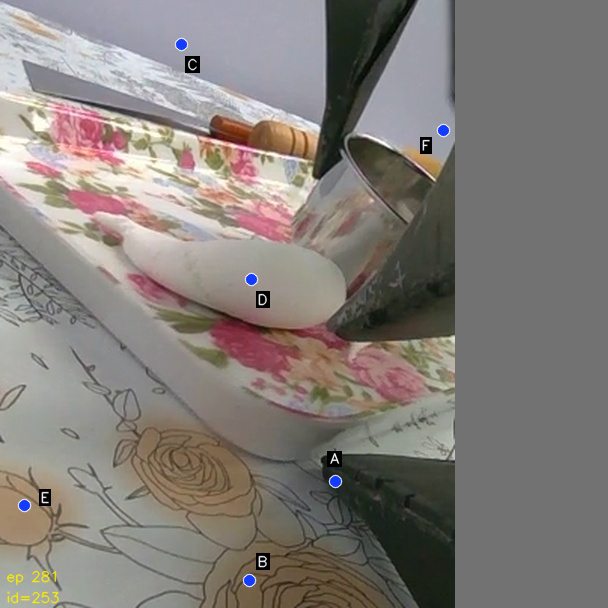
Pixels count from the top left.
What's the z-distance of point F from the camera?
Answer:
0.94 metres
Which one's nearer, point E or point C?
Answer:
Point E
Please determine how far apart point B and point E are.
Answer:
0.04 metres
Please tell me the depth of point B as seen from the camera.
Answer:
0.11 metres
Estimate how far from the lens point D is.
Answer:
0.20 metres
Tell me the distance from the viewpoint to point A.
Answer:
0.13 metres
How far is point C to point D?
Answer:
0.65 metres
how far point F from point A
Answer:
0.90 metres
